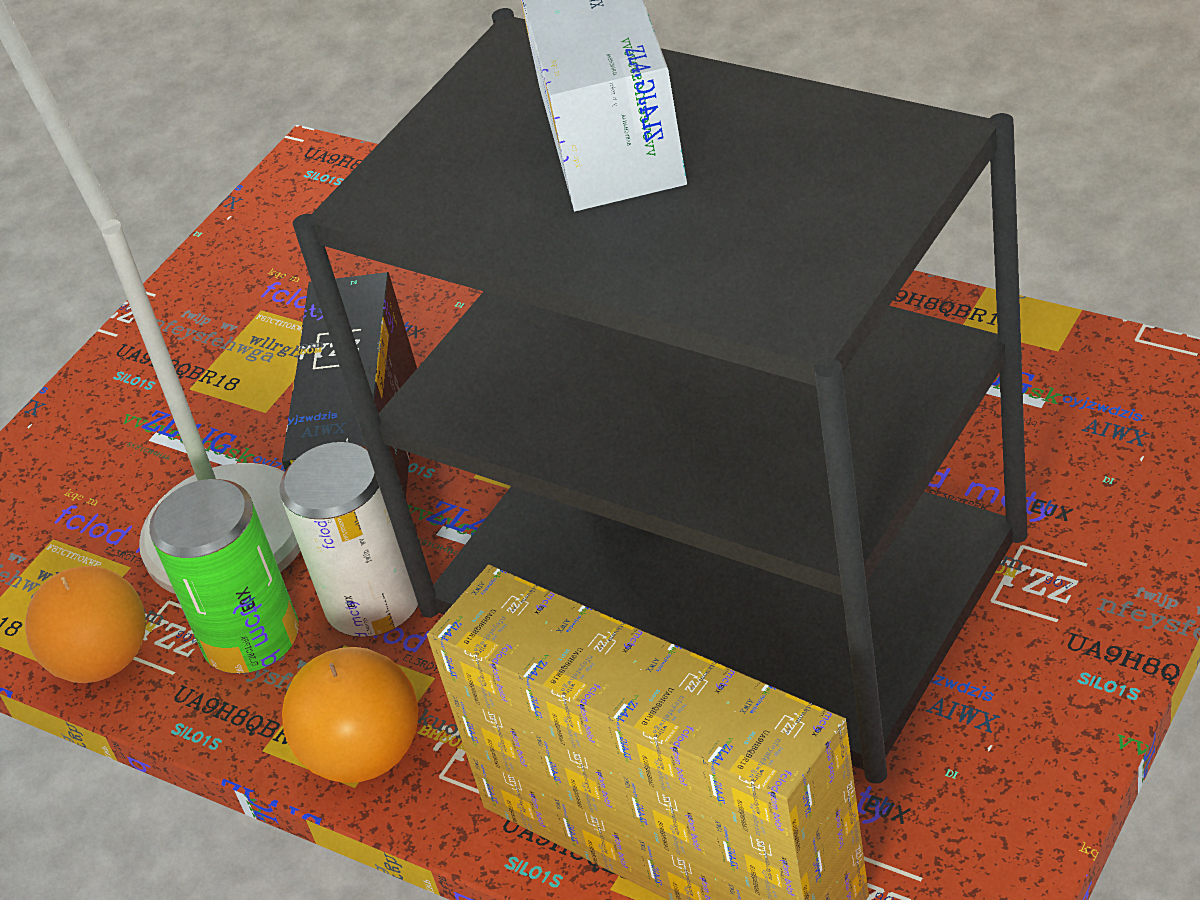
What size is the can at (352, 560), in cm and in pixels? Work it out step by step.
Real span ~ 13.2 cm
Edge pixels: (315, 447), (377, 635)
Span in the image = sqrt((377 - 315)**2 + (635 - 447)**2) = 198 px
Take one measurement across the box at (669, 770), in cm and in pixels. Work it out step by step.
Real span ~ 25.4 cm
Edge pixels: (439, 672), (863, 854)
Span in the image = sqrt((863 - 439)**2 + (854 - 672)**2) = 461 px
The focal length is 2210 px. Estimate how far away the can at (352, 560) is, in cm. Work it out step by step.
Distance = focal length * real span / span in the image = 2210 * 13.2 / 198 = 147.3 cm
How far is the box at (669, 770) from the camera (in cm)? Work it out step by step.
Distance = focal length * real span / span in the image = 2210 * 25.4 / 461 = 121.8 cm
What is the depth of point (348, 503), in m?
1.356
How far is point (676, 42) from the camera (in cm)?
336.1
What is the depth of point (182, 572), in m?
1.363
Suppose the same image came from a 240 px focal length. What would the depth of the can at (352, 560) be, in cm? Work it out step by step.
Distance = focal length * real span / span in the image = 240 * 13.2 / 198 = 16.0 cm
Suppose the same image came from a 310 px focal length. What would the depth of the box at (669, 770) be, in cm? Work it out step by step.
Distance = focal length * real span / span in the image = 310 * 25.4 / 461 = 17.1 cm
